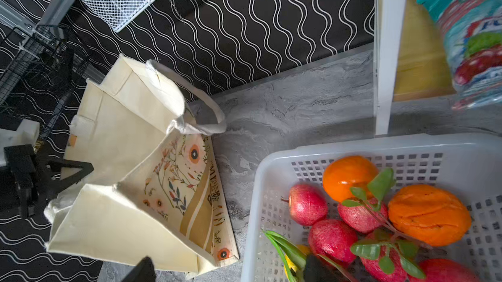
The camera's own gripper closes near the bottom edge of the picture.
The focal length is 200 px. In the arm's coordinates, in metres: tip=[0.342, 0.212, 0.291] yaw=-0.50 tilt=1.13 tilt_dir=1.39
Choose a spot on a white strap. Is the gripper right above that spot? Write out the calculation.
White strap: pixel (177, 122)
Spot straight below the gripper: (332, 281)
Offset right in the picture: about -0.131 m
Offset up in the picture: about 0.194 m
Picture right, in the arm's axes = (cos(yaw), sin(yaw)) = (cos(-0.50), sin(-0.50)) = (0.878, -0.479)
Picture up, in the arm's axes = (-sin(yaw), cos(yaw)) = (0.479, 0.878)
Move = offset right * picture right + offset up * picture up = -0.131 * (0.878, -0.479) + 0.194 * (0.479, 0.878) = (-0.022, 0.233) m
New position = tip + move = (0.342, 0.212) + (-0.022, 0.233) = (0.320, 0.445) m
Distance to move = sqrt((-0.022)^2 + 0.233^2) = 0.234 m
Lined up (within 0.02 m)? 0.234 >= 0.02, so no
